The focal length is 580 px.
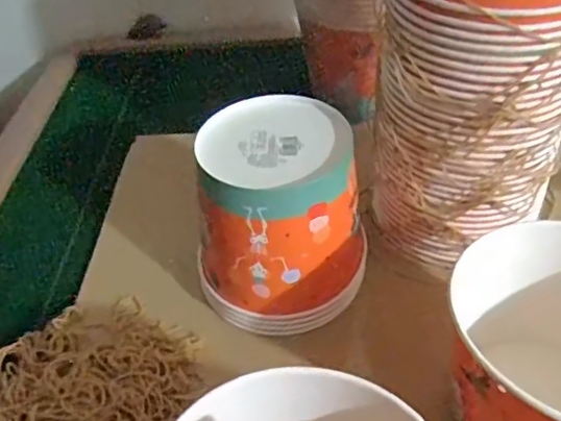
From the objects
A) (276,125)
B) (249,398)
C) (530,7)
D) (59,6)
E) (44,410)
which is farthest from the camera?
(59,6)

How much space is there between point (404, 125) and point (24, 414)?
0.38m

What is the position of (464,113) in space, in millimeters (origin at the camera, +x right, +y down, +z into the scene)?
(144, -76, 455)

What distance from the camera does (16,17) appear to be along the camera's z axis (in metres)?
1.29

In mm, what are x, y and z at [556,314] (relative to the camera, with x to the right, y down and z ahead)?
(220, 83, 465)

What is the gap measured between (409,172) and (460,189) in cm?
4.6

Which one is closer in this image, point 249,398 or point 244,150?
point 249,398

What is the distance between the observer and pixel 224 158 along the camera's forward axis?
46.8cm

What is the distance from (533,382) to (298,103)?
31.0 centimetres

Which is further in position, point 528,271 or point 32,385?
point 32,385

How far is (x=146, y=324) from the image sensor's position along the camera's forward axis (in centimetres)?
53.2

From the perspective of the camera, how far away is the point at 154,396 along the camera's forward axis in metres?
0.46

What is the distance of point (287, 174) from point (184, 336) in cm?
17.7

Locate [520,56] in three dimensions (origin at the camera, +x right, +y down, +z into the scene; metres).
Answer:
(0.172, -0.110, 0.417)

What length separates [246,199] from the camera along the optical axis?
440mm

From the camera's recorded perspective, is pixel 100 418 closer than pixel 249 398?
No

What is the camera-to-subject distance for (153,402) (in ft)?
1.50

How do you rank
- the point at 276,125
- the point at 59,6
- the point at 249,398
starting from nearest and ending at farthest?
1. the point at 249,398
2. the point at 276,125
3. the point at 59,6

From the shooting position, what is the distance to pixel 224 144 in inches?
19.05

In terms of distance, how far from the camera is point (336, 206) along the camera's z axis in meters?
0.47

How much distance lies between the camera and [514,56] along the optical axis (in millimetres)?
418

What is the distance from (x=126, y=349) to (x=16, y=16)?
1.08 metres

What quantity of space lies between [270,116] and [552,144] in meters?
0.24
